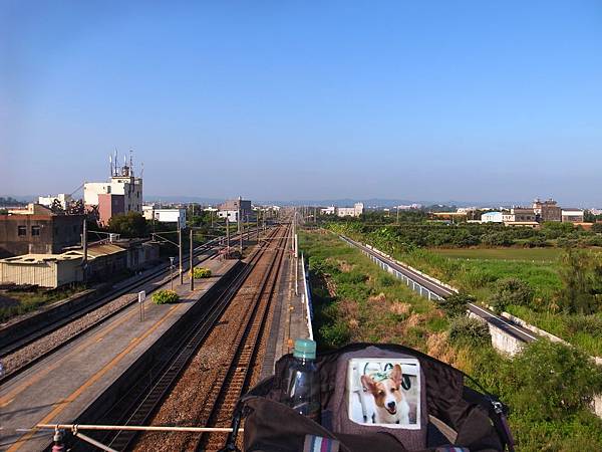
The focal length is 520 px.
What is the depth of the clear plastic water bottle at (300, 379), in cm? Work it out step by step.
Endpoints: (302, 338), (302, 415)
Physical span ~ 32.6 cm
Span in the image = 415 - 338 = 77 px
Distance from the camera = focal length * physical span / span in the image = 520 * 32.6 / 77 = 220.2 cm
